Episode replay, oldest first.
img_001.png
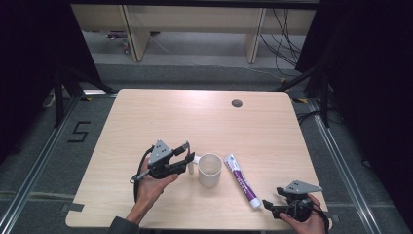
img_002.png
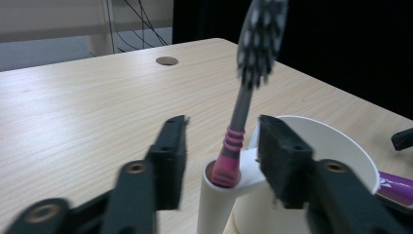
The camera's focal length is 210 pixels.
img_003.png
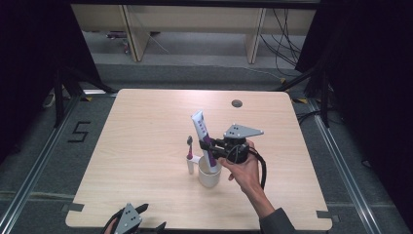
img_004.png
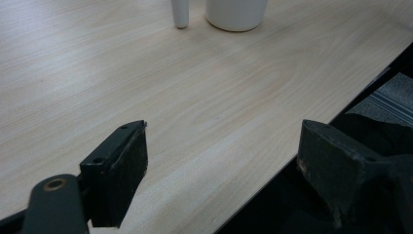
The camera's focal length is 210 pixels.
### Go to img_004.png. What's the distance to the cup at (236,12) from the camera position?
Around 22 centimeters

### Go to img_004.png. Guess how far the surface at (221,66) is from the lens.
Around 20 centimeters

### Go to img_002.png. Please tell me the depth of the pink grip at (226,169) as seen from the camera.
Around 9 centimeters

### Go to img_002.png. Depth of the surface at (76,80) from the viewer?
Around 35 centimeters

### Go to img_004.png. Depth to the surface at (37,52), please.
Around 21 centimeters

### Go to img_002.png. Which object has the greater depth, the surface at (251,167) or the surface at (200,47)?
The surface at (200,47)

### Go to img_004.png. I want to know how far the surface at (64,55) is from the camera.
Around 20 centimeters

